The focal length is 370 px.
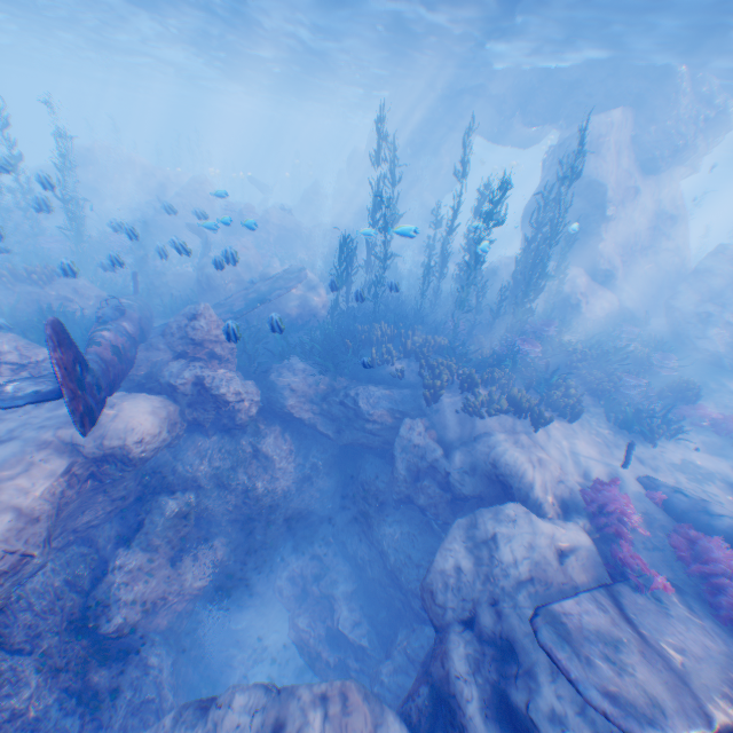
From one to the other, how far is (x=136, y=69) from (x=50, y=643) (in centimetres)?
5116

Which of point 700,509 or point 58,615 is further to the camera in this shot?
point 700,509

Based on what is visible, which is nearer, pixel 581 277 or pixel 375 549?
pixel 375 549

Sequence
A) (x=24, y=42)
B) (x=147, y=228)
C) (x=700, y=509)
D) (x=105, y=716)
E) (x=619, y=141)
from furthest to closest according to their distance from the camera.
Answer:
(x=24, y=42), (x=147, y=228), (x=619, y=141), (x=700, y=509), (x=105, y=716)

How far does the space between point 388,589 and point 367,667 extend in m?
2.02

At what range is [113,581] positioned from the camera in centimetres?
803

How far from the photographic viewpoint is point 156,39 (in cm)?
2622

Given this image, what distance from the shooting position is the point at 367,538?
39.0 feet

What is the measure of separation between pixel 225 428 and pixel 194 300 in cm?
777

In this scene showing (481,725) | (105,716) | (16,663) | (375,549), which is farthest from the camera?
(375,549)

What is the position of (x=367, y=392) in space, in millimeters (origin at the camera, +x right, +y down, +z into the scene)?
(18, 812, 11547)

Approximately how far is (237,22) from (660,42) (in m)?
21.0

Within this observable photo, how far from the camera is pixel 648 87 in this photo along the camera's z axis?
18266 millimetres

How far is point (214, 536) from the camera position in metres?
10.8

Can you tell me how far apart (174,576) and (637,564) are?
10.4 m

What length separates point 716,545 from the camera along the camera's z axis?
7.35 m

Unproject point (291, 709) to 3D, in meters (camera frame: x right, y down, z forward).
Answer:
(-1.06, 4.83, 5.16)

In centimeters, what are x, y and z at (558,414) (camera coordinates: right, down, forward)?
(617, 153, 1180)

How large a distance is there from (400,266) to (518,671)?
26.2 meters

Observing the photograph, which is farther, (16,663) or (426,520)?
(426,520)

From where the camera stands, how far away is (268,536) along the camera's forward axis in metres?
12.0

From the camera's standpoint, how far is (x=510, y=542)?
24.7 ft

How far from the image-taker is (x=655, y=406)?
1365 cm
